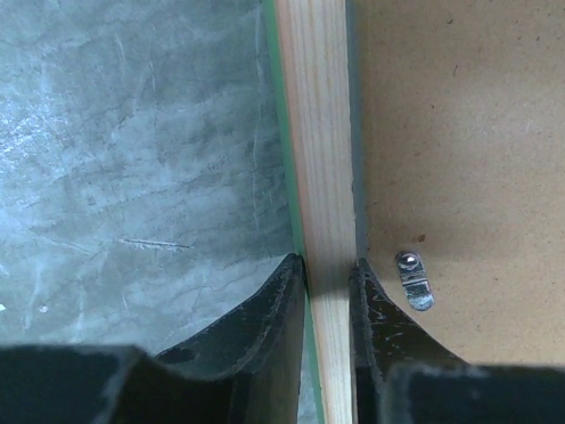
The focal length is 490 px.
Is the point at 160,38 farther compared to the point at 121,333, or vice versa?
the point at 121,333

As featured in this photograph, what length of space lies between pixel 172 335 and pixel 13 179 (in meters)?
0.069

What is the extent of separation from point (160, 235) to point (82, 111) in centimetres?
4.0

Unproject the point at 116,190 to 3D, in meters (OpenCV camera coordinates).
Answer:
(-0.043, -0.006, 0.137)

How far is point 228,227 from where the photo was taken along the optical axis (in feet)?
0.493

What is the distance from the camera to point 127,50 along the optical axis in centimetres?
11.9

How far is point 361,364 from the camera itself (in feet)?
0.235

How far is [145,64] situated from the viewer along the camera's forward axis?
0.398 feet

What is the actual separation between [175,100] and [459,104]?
0.081 meters

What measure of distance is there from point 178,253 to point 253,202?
0.027 m

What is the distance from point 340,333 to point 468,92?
0.088m

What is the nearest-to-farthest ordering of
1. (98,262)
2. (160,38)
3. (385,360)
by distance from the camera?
(385,360) → (160,38) → (98,262)

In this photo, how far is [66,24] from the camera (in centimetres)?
11.4

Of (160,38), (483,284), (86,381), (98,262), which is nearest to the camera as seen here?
(86,381)

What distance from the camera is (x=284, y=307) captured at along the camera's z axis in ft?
0.337

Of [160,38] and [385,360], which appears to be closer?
[385,360]

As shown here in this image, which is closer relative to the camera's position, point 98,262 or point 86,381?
point 86,381

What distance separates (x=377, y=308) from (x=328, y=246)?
0.043 meters

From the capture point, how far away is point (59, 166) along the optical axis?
131mm

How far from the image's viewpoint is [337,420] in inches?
7.53

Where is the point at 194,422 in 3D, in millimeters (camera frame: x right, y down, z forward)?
(-9, 21, 50)

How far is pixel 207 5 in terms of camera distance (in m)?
0.116

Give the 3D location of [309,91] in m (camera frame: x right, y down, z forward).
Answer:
(0.007, -0.029, 0.117)
